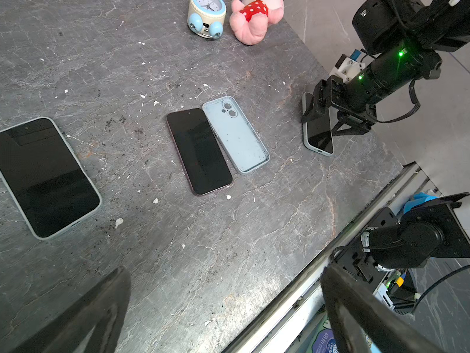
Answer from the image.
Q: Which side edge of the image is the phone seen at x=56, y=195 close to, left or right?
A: Left.
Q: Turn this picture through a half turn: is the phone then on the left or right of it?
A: Right.
